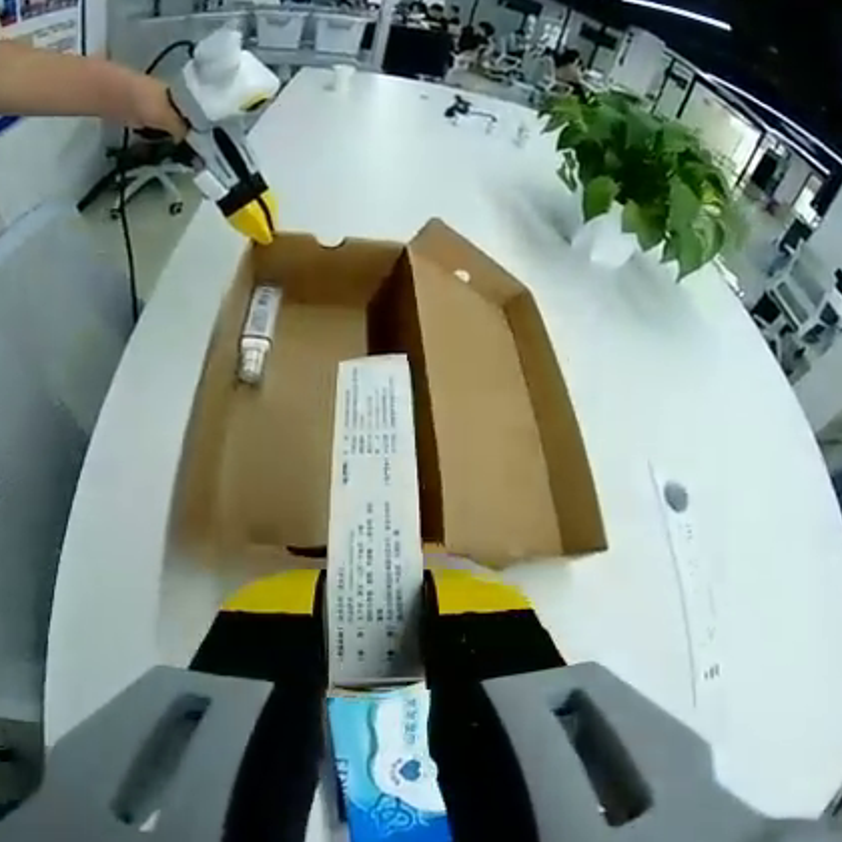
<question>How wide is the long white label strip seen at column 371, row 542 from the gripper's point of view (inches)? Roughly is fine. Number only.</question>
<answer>1</answer>
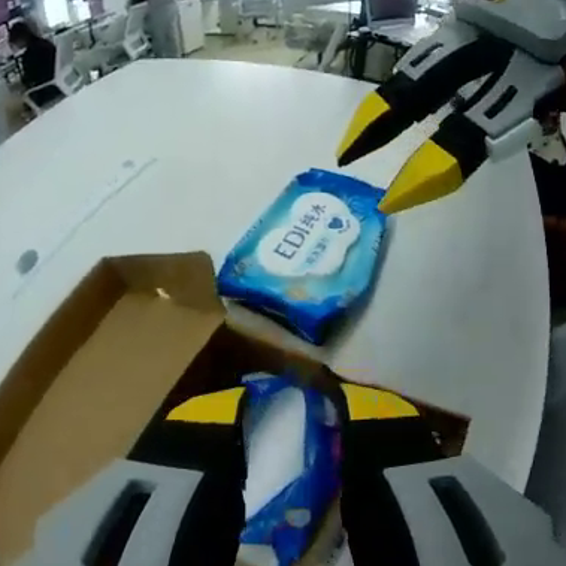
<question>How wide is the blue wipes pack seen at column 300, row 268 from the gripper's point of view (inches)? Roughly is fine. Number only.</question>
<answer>4</answer>
